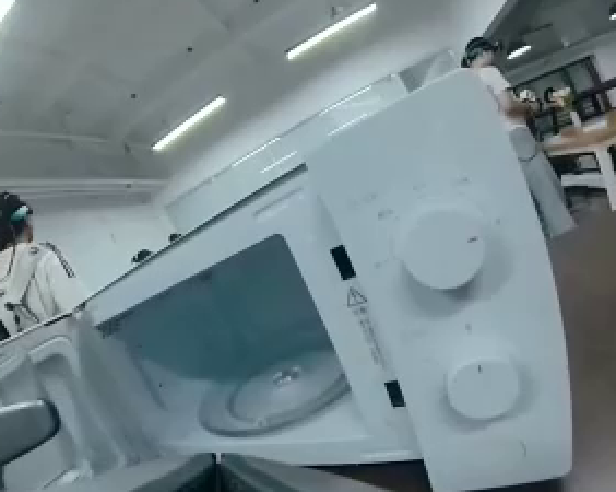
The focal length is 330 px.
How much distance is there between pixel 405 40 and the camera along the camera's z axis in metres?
4.779

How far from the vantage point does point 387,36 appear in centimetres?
480.9

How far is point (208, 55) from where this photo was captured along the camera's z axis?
4458mm

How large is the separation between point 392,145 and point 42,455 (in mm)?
426

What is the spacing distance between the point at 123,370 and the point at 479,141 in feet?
1.378

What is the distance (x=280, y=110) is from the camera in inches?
206.26

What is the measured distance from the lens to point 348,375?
24.2 cm

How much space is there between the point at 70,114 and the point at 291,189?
5053 mm

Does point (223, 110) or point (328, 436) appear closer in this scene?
point (328, 436)

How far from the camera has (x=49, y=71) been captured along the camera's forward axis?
2.840 metres

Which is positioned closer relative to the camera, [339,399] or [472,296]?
[472,296]

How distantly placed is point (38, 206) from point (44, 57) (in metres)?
1.818

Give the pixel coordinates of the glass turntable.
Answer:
[267, 385]

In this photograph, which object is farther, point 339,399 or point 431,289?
point 339,399

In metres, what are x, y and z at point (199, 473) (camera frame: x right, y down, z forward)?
(-0.029, 0.068, 0.080)

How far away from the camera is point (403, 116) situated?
0.164m

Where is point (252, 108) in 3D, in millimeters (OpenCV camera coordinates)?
(-834, -2281, 5288)

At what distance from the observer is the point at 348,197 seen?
0.182 meters
